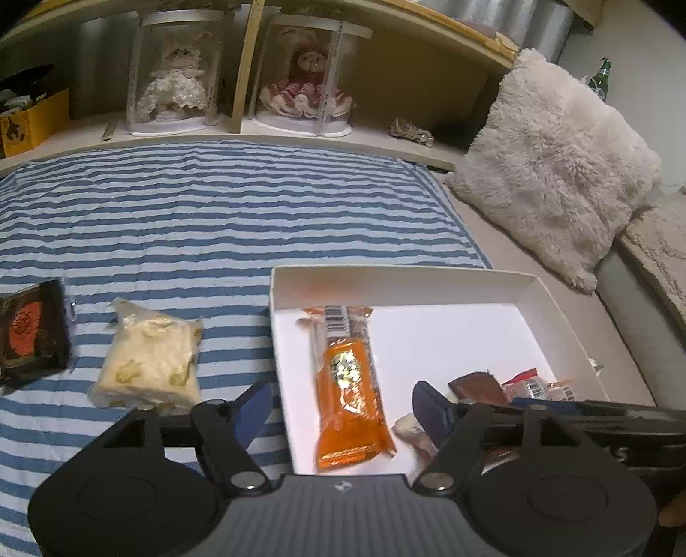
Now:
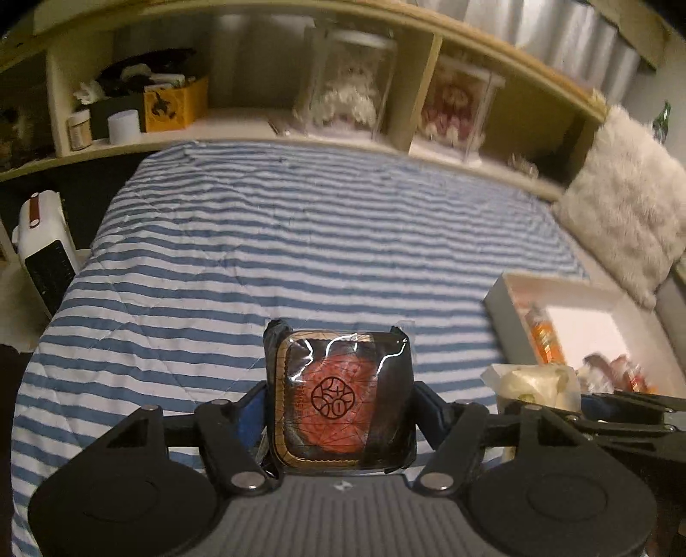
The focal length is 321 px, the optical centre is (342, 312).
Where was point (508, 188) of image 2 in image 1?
[380, 158]
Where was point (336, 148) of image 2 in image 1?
[155, 142]
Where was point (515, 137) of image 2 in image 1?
[411, 104]
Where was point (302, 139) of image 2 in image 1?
[123, 140]
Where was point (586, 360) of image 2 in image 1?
[454, 385]
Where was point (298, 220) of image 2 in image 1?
[63, 237]
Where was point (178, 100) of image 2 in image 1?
[25, 121]
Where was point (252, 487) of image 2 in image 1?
on the gripper
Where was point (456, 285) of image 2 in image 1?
[223, 291]
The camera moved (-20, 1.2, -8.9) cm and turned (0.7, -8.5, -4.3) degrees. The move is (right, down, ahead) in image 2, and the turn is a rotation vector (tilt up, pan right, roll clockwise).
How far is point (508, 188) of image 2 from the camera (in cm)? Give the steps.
Same point in image 1: (380, 158)
Lens distortion: too large to triangulate
Estimated depth ≈ 59.8 cm
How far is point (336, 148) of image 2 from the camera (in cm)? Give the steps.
Same point in image 1: (155, 142)
Lens distortion: too large to triangulate
Estimated depth ≈ 51.1 cm
